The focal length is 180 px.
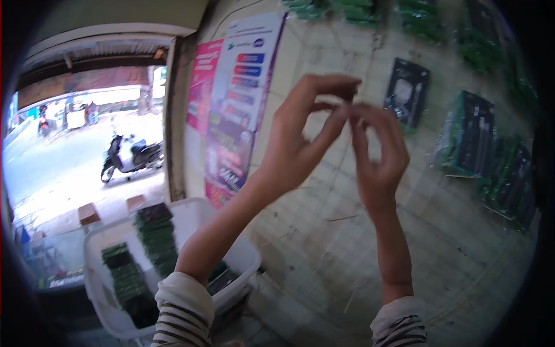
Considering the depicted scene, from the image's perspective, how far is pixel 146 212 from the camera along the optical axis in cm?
60.1

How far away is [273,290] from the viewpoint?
91.9 cm

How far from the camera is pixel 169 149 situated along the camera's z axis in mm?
1290

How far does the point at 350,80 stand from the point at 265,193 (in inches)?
5.24

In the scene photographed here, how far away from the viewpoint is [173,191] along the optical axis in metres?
1.48

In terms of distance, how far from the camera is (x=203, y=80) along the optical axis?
3.102 ft

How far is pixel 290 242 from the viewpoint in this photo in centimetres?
72.4

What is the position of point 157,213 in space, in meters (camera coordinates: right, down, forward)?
(-0.504, 0.199, 0.621)

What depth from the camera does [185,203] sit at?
82.1 centimetres

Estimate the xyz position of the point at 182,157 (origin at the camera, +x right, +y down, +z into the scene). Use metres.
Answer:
(-0.779, -0.083, 1.342)

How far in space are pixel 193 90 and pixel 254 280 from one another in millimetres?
1385

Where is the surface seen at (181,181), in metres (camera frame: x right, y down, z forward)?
(-0.864, 0.136, 1.470)

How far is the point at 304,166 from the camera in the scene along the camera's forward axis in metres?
0.15

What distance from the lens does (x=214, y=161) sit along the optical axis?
997 millimetres
